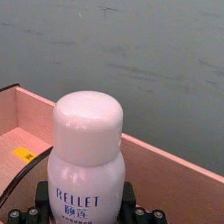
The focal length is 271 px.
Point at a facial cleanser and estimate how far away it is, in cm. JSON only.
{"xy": [86, 147], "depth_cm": 11.3}
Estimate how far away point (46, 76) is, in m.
0.387
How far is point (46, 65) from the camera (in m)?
0.378
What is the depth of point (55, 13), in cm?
33.3
